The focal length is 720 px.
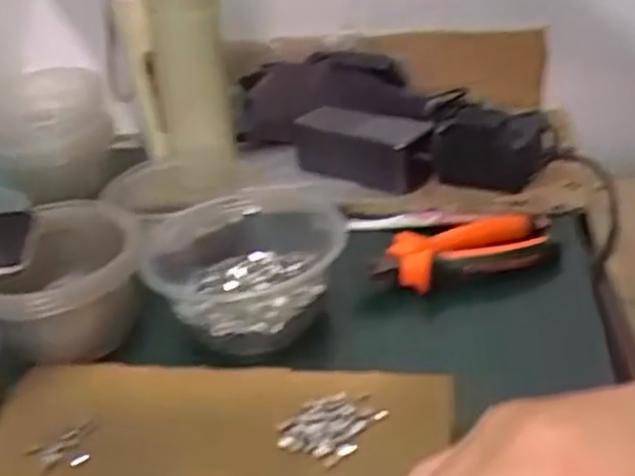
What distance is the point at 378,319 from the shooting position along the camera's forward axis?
513 mm

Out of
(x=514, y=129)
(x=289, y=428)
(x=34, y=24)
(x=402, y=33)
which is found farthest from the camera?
(x=34, y=24)

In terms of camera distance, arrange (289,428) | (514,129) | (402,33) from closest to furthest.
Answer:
(289,428), (514,129), (402,33)

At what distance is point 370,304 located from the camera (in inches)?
20.01

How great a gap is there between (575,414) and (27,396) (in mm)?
331

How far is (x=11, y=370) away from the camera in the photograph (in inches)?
17.61

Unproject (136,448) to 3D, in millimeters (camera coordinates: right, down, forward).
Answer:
(-99, 115, 391)

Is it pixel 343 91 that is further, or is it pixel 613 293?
pixel 343 91

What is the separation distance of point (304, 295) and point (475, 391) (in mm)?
156

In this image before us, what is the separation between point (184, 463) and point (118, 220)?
0.190 metres

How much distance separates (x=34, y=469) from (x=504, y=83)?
634 mm

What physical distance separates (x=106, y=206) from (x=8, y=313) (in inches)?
4.28

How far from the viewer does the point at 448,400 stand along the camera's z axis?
1.386 ft

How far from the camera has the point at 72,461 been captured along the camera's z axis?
0.391m

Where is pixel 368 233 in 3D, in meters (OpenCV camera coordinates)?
(0.042, -0.004, 0.596)

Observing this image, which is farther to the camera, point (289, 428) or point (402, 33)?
point (402, 33)

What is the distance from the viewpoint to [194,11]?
59.4 centimetres

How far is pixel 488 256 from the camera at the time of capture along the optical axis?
50.9cm

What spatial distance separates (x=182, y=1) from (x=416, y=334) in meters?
0.324

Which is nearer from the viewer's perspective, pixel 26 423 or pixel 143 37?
pixel 26 423

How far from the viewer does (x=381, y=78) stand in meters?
0.713

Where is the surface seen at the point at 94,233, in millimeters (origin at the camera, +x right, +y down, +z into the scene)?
(-153, -3, 491)

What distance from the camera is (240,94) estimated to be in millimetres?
788
